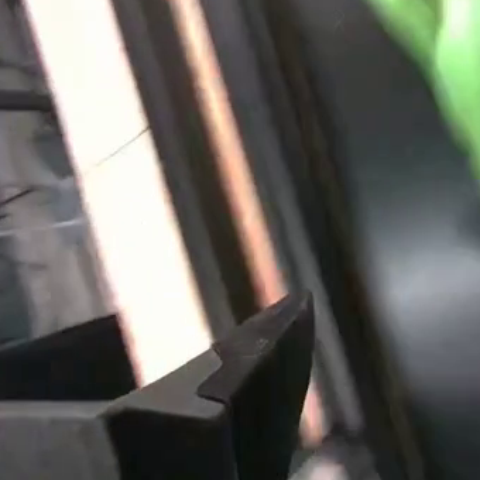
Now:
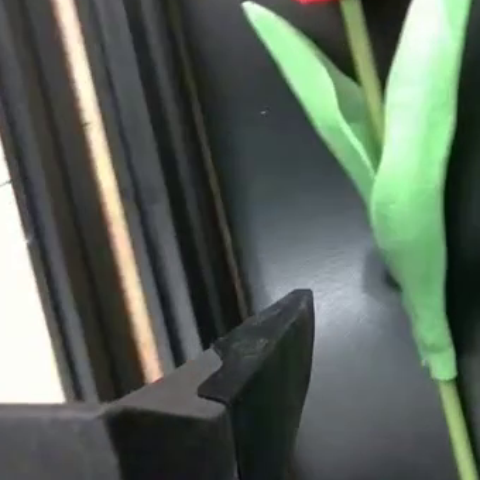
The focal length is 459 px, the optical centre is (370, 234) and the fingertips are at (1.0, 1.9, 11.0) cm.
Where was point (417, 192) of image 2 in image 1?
[479, 44]
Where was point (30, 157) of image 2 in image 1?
[158, 102]
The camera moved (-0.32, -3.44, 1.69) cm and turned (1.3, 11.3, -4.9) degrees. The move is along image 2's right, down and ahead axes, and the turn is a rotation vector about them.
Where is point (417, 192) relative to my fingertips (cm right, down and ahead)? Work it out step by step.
In image 1: (479, 44)
Lens distortion: small
With the camera's turn undone = (479, 44) rotated by (-1.3, -11.3, 4.9) degrees = (401, 67)
Disparity in y = 67 - 192 = -125 px
Pixels from centre = 67 - 234 = -167 px
Depth = (focal length · move down - pixels from centre · move ahead) / disparity = (459 · (-3.44) - (-167) · 1.69) / (-125) = (-1578.96 - (-282.23)) / (-125) = -1296.73 / (-125) = 10.4 cm
Right of the camera = (x - centre x) · depth / focal length = (417 - 370) · 10.4 / 459 = 1.1 cm
Down from the camera = (y - centre y) · depth / focal length = (192 - 234) · 10.4 / 459 = -1.0 cm
From the fingertips = (right, down, depth) - fingertips = (1.1, -1.0, 10.4) - (1.0, 1.9, 11.0) = (0.1, -2.9, -0.6) cm
Between the fingers? no
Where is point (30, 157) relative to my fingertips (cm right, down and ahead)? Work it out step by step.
In image 1: (158, 102)
Lens distortion: small
With the camera's turn undone = (158, 102) rotated by (-1.3, -11.3, 4.9) degrees = (51, 74)
Disparity in y = 74 - 157 = -83 px
Pixels from centre = 74 - 234 = -160 px
Depth = (focal length · move down - pixels from centre · move ahead) / disparity = (459 · (-3.44) - (-160) · 1.69) / (-83) = (-1578.96 - (-270.4)) / (-83) = -1308.56 / (-83) = 15.8 cm
Right of the camera ≈ -11.9 cm
Down from the camera ≈ -2.7 cm
From the fingertips = (right, down, depth) - fingertips = (-11.9, -2.7, 15.8) - (1.0, 1.9, 11.0) = (-12.9, -4.6, 4.8) cm
Between the fingers? no
